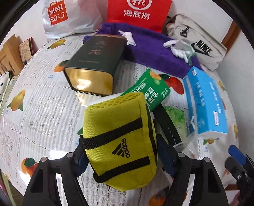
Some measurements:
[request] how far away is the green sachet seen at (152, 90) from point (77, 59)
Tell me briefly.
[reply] I'd say 120 millimeters.
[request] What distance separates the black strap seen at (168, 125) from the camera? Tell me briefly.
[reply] Maybe 130 millimeters.
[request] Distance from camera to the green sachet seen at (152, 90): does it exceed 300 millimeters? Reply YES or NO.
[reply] NO
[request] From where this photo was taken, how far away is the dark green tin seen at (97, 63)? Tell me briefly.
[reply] It's roughly 115 millimeters from the lens.
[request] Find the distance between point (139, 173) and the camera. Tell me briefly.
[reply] Roughly 91 millimeters from the viewpoint.
